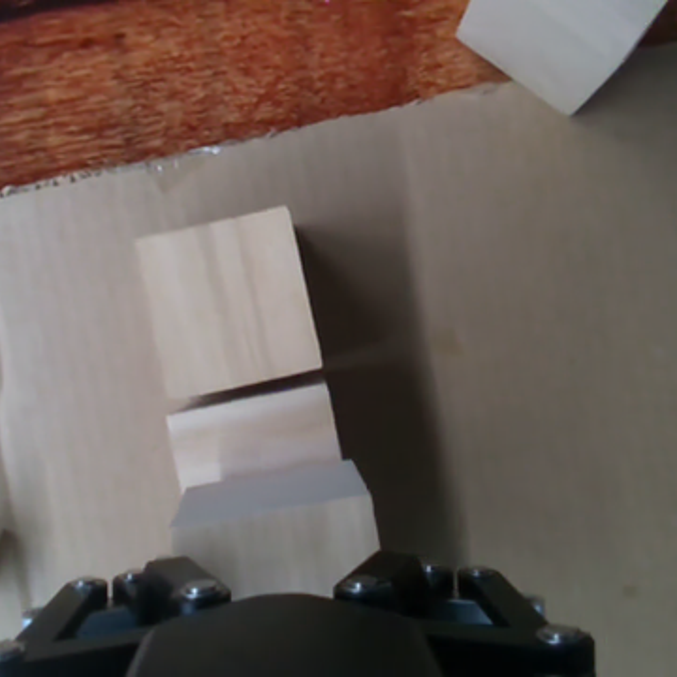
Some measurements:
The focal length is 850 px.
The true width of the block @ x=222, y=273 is 2.2 inches.
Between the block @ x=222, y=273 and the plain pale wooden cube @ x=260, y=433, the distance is 2.4 inches.
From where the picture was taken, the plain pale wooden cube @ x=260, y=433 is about 12.1 inches away.
